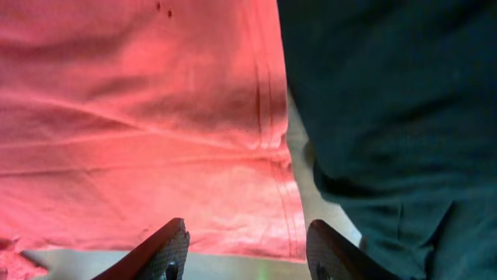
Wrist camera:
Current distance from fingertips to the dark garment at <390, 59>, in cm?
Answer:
about 9.8 cm
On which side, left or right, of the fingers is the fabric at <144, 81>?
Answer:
left
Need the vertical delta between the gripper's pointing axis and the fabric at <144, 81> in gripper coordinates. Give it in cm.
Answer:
4.1 cm up
